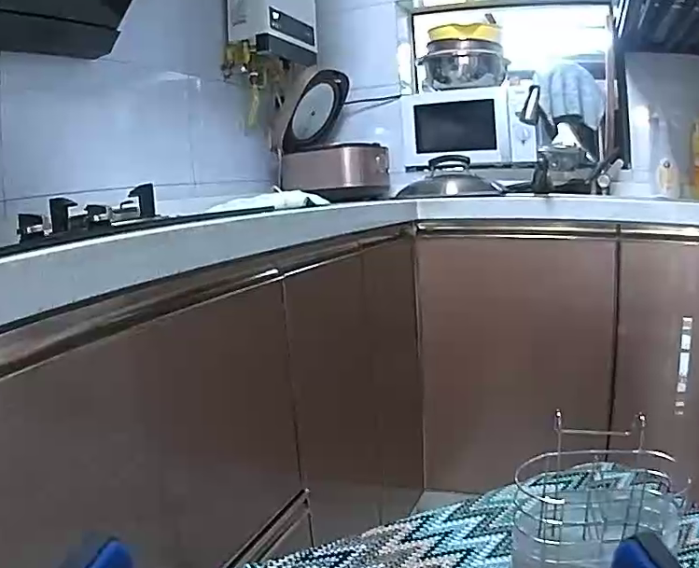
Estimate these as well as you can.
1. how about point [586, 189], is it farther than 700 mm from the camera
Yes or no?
yes
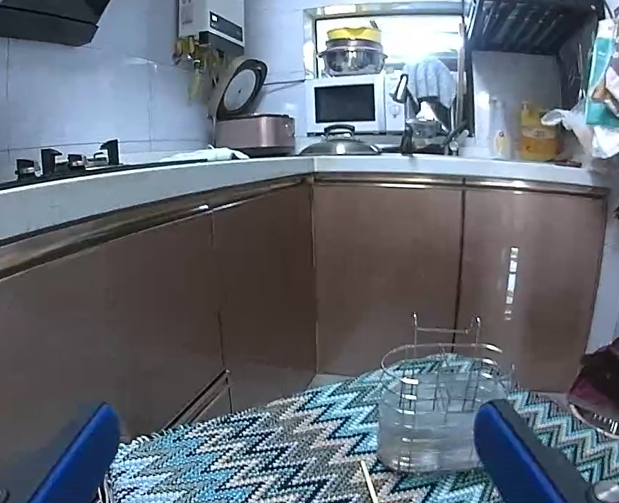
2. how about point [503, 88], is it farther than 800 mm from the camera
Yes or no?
yes
